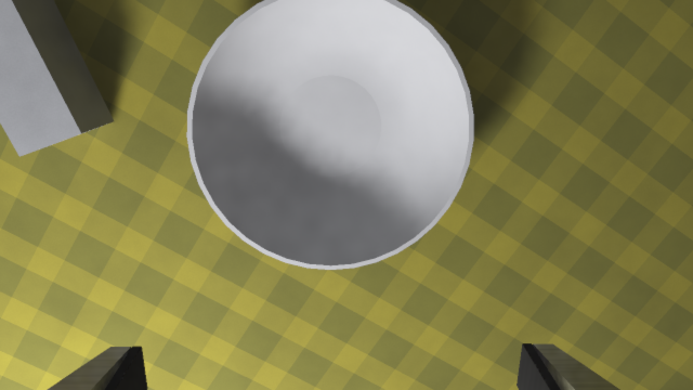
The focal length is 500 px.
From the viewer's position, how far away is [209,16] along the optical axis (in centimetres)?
32.4

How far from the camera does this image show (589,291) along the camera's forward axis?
398mm

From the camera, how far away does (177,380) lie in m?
0.400

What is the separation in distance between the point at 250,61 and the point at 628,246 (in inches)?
12.47

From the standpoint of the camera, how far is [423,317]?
15.60 inches

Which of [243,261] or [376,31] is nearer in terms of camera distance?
[376,31]

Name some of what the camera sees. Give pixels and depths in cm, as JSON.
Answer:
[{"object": "bowl", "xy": [330, 129], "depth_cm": 34.5}, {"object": "block", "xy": [43, 78], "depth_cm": 28.2}]

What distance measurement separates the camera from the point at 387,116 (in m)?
0.344

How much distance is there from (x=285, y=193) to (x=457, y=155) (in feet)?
0.397

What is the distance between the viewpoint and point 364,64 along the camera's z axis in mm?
333

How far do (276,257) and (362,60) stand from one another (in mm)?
142

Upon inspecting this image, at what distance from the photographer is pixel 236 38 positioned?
0.961 feet

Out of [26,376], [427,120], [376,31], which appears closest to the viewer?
[376,31]

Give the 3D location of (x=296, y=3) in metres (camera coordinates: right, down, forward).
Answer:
(-0.029, -0.112, 0.290)

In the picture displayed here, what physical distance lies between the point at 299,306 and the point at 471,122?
0.629ft

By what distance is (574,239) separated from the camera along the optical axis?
0.384m

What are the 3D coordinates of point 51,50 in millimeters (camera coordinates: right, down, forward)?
(-173, -85, 292)
